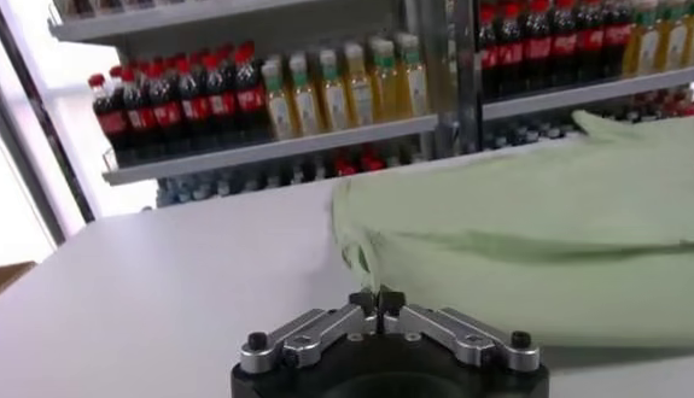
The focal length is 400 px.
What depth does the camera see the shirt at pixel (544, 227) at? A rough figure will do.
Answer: Approximately 36 centimetres.
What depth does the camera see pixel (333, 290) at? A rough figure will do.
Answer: Approximately 33 centimetres.
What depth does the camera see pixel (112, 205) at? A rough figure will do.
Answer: Approximately 167 centimetres.
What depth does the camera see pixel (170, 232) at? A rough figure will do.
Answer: Approximately 47 centimetres.
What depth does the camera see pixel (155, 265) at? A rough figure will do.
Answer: Approximately 41 centimetres.
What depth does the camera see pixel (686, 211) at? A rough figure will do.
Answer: Approximately 36 centimetres.
